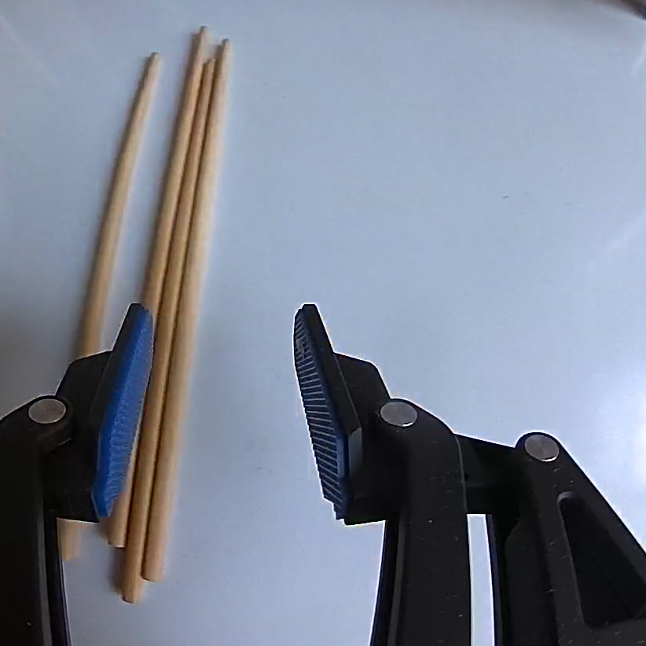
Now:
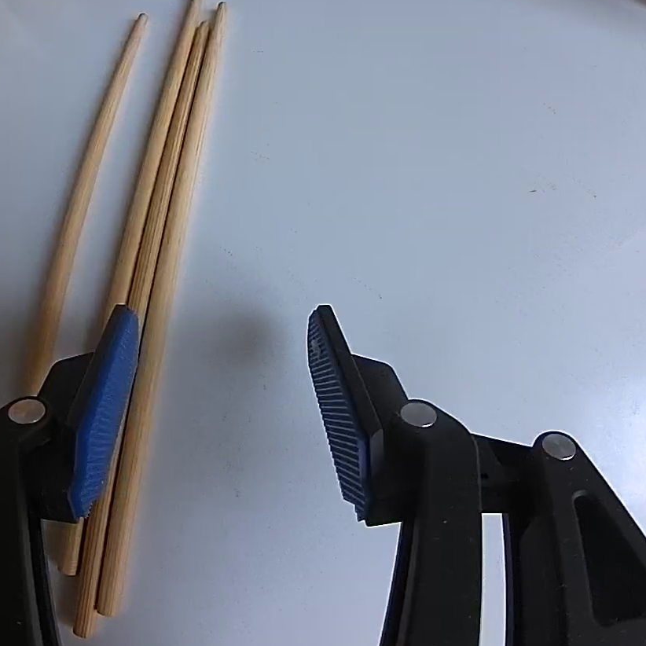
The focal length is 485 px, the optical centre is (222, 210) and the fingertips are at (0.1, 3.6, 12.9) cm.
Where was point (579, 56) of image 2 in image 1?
[556, 64]
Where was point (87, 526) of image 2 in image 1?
[132, 506]
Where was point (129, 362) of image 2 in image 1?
[145, 360]
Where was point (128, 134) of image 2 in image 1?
[150, 163]
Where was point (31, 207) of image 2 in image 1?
[65, 231]
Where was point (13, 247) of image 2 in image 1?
[52, 267]
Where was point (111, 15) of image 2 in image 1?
[125, 52]
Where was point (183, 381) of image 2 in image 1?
[210, 377]
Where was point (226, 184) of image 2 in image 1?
[239, 202]
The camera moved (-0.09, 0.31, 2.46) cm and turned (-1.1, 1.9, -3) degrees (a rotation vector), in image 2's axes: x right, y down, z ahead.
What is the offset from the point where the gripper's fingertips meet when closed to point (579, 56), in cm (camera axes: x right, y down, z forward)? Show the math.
Same point in image 1: (556, 64)
Lens distortion: too large to triangulate
Estimated depth ≈ 16.0 cm
Right of the camera ≈ 15.5 cm
Down from the camera ≈ -6.7 cm
Offset = (right, down, depth) − fingertips = (15.5, -6.7, 16.0) − (0.1, 3.6, 12.9) = (15.4, -10.3, 3.1) cm
Between the fingers? no
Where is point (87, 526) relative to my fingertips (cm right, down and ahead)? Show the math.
Same point in image 1: (132, 506)
Lens distortion: too large to triangulate
Estimated depth ≈ 12.1 cm
Right of the camera ≈ -4.1 cm
Down from the camera ≈ 9.7 cm
Offset = (right, down, depth) − fingertips = (-4.1, 9.7, 12.1) − (0.1, 3.6, 12.9) = (-4.2, 6.1, -0.8) cm
Between the fingers? no
